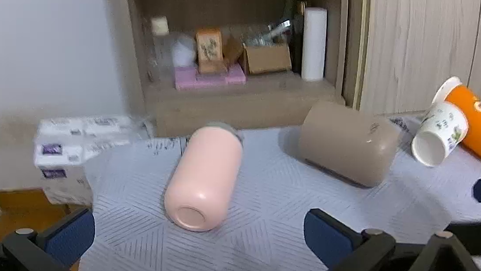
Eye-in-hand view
### How far does the grey patterned table at (192, 250) sit from the orange paper cup at (478, 126)?
Approx. 16.3 inches

### How far off is the grey patterned table at (192, 250) from whoever took this picture?
Approx. 11.4 inches

### How far off is the white printed paper cup at (440, 133) from the taupe cup at (346, 148)?
Approx. 5.7 inches

### The pink cup at (203, 177) — how wide is it in reality?
Approx. 2.3 inches

